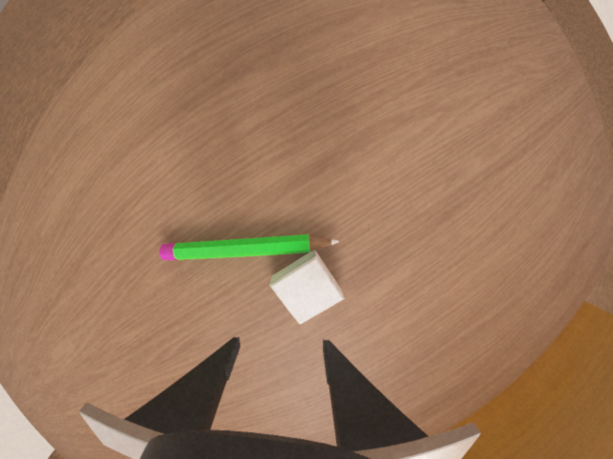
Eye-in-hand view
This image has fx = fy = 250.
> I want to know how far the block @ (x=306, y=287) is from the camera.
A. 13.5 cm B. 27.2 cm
A
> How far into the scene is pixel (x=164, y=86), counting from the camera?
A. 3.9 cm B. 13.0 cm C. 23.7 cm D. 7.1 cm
B
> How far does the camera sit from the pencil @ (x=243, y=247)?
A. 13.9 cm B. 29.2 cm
A
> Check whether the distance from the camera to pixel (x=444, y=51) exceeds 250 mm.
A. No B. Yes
A
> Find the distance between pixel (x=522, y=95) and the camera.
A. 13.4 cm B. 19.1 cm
A
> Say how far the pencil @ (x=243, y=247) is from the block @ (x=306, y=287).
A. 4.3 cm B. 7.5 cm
A
